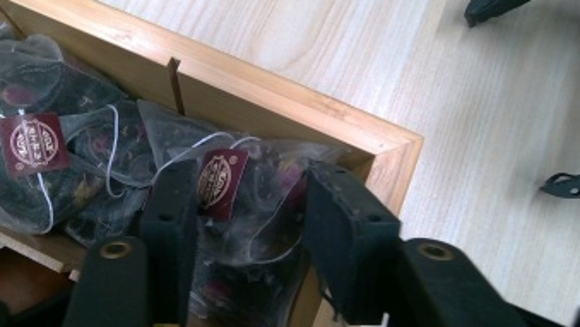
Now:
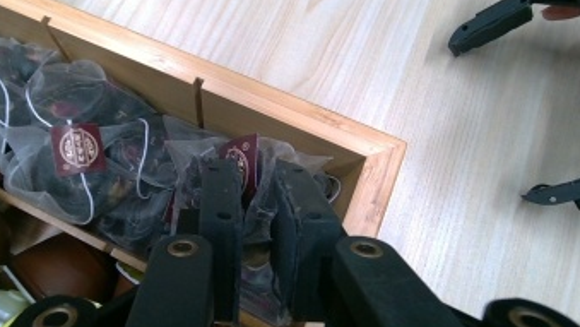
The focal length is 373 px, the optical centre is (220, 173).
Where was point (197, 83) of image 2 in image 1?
[172, 65]
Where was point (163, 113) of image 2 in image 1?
[137, 98]
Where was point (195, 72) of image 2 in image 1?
[171, 52]
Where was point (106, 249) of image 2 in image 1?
[65, 270]
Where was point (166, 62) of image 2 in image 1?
[135, 39]
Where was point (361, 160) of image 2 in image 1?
[369, 158]
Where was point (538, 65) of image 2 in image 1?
[562, 37]
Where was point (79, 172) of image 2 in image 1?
[36, 171]
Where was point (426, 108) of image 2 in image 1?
[436, 87]
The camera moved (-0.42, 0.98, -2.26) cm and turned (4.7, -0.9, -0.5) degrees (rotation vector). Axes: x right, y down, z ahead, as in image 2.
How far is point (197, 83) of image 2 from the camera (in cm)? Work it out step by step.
Same point in image 1: (172, 65)
Lens distortion: small
With the camera's turn undone = (172, 65) rotated by (-4.7, 0.9, 0.5) degrees = (180, 97)
Shift in x = 180 - 197 = -17 px
Pixels from centre = 180 - 220 = -40 px
Depth = (focal length * move right - pixels from centre * move ahead) / shift = (373 * (-0.42) - (-40) * (-2.26)) / (-17) = (-156.66 - 90.4) / (-17) = -247.06 / (-17) = 14.5 cm
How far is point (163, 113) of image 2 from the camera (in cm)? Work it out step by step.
Same point in image 1: (137, 98)
Lens distortion: small
With the camera's turn undone = (137, 98) rotated by (-4.7, 0.9, 0.5) degrees = (145, 129)
Shift in x = 145 - 163 = -18 px
Pixels from centre = 145 - 220 = -75 px
Depth = (focal length * move right - pixels from centre * move ahead) / shift = (373 * (-0.42) - (-75) * (-2.26)) / (-18) = (-156.66 - 169.5) / (-18) = -326.16 / (-18) = 18.1 cm
